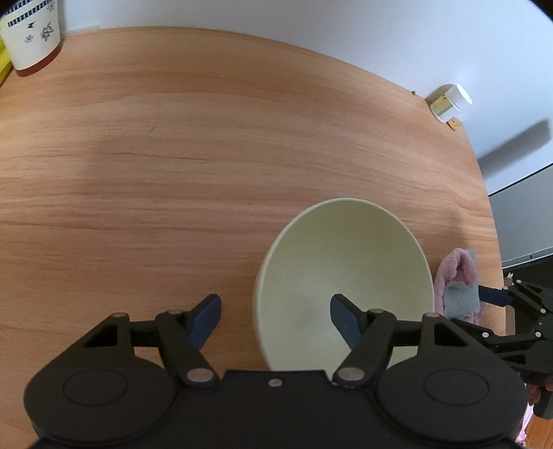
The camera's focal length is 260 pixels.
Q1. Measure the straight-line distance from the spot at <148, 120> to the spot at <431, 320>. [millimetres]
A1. 226 mm

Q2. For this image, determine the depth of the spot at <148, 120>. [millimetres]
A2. 176 mm

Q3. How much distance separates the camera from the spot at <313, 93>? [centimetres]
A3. 24.5 cm

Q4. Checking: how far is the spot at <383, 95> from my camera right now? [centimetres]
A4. 29.4 cm

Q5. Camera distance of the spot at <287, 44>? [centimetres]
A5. 25.8 cm

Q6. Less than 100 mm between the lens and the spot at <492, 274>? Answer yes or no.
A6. no

